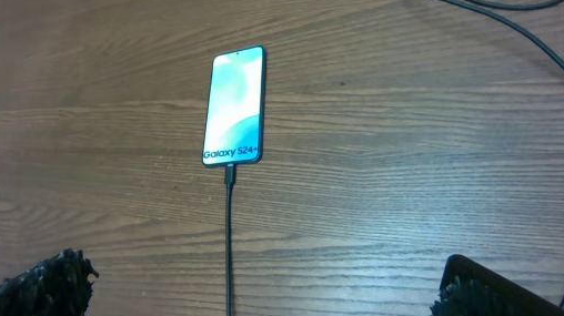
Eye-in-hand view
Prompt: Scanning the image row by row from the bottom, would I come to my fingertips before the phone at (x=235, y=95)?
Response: Yes.

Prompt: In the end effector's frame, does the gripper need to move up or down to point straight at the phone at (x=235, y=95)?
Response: It's down.

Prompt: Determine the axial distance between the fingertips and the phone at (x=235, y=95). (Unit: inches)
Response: About 14.1 inches, forward only.

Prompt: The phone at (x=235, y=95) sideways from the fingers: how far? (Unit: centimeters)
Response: From here, 4.3 centimeters left.

